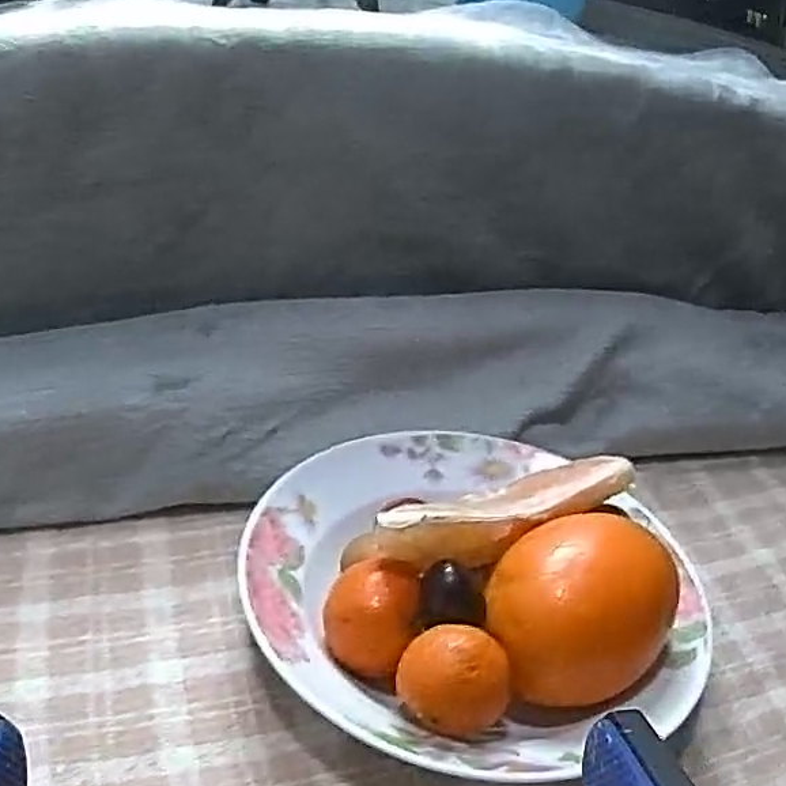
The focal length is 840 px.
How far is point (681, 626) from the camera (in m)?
0.29
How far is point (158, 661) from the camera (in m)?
0.30
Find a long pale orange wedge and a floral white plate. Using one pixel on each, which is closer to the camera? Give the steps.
Long pale orange wedge: pixel (423, 533), depth: about 27.1 cm
Floral white plate: pixel (294, 540), depth: about 31.7 cm
Depths: 27.1 < 31.7
Closer to the camera: long pale orange wedge
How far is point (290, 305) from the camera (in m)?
0.37
